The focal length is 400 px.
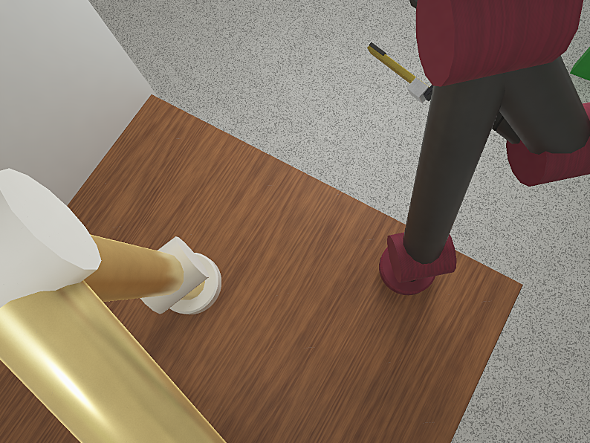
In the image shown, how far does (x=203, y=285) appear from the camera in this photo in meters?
0.852

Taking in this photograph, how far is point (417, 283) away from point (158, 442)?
0.617 meters

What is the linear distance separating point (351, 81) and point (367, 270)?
4.307ft

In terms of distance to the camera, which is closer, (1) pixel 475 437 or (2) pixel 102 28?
(2) pixel 102 28

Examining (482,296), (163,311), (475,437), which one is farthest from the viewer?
(475,437)

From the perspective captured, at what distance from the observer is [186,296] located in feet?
2.674

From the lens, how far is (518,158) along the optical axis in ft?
1.693

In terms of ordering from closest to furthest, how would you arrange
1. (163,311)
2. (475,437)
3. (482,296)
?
(163,311) < (482,296) < (475,437)

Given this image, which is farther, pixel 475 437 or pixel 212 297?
pixel 475 437

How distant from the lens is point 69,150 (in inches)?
35.74

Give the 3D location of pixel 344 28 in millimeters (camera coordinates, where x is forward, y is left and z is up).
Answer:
(2009, -249, 970)

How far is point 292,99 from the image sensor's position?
6.295 feet

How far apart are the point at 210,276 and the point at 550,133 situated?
2.174ft

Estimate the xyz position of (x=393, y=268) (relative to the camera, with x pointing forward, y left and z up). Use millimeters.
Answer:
(740, -182, -87)

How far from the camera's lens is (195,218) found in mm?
939

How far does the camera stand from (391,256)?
0.738 metres

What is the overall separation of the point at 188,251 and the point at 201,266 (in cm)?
4.2

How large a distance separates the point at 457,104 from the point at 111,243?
39.7 cm

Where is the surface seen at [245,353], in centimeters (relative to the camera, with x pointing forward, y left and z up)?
(84.0, 10.4, -27.7)

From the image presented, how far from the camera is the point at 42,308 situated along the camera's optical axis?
289 millimetres

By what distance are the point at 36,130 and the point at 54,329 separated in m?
0.682

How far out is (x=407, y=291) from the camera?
2.659ft

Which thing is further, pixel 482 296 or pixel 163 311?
pixel 482 296
